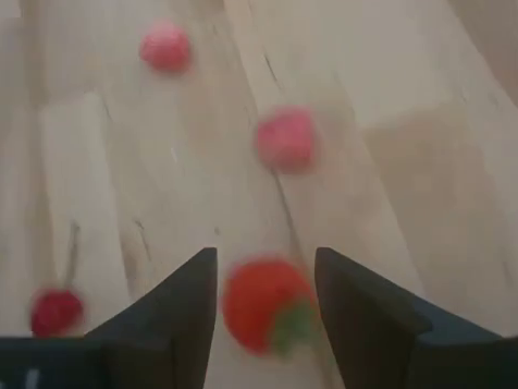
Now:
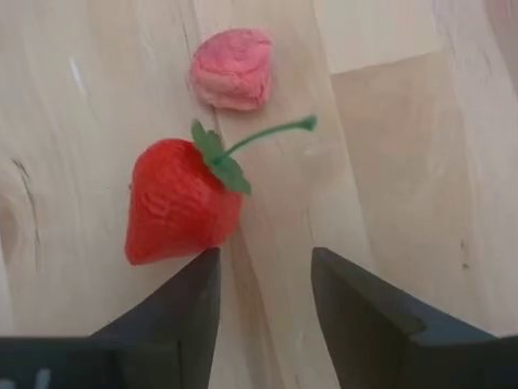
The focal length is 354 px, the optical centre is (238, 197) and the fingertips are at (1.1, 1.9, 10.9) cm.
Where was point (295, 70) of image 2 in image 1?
[333, 132]
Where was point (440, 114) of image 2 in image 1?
[460, 148]
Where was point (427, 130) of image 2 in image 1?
[450, 162]
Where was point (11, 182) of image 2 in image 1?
[133, 236]
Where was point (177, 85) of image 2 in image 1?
[246, 155]
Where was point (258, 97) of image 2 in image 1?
[305, 156]
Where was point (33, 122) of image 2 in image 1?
[147, 193]
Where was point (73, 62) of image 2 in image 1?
[173, 150]
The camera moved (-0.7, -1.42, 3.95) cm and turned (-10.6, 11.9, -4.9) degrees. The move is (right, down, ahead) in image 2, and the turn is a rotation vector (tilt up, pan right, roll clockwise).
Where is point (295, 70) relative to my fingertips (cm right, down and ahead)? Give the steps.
In image 1: (333, 132)
Lens distortion: small
With the camera's turn undone = (333, 132) rotated by (10.6, -11.9, 4.9) degrees = (268, 70)
Shift in x = 268 - 295 = -27 px
Pixels from centre = 268 - 238 = 30 px
Depth = (focal length × move right - pixels from centre × move ahead) / shift = (354 × (-0.7) - 30 × 3.95) / (-27) = (-247.8 - 118.5) / (-27) = -366.3 / (-27) = 13.6 cm
Right of the camera = (x - centre x) × depth / focal length = (295 - 238) × 13.6 / 354 = 2.2 cm
Down from the camera = (y - centre y) × depth / focal length = (70 - 197) × 13.6 / 354 = -4.9 cm
From the fingertips = (right, down, depth) - fingertips = (2.2, -4.9, 13.6) - (1.1, 1.9, 10.9) = (1.1, -6.8, 2.7) cm
Between the fingers? no
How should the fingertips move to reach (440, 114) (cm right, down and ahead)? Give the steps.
In image 1: (460, 148)
Lens distortion: small
With the camera's turn undone = (460, 148) rotated by (10.6, -11.9, 4.9) degrees = (380, 103)
Shift in x = 380 - 440 = -60 px
Pixels from centre = 380 - 238 = 142 px
Depth = (focal length × move right - pixels from centre × move ahead) / shift = (354 × (-0.7) - 142 × 3.95) / (-60) = (-247.8 - 560.9) / (-60) = -808.7 / (-60) = 13.5 cm
Right of the camera = (x - centre x) × depth / focal length = (440 - 238) × 13.5 / 354 = 7.7 cm
Down from the camera = (y - centre y) × depth / focal length = (114 - 197) × 13.5 / 354 = -3.2 cm
From the fingertips = (right, down, depth) - fingertips = (7.7, -3.2, 13.5) - (1.1, 1.9, 10.9) = (6.6, -5.1, 2.6) cm
Between the fingers? no
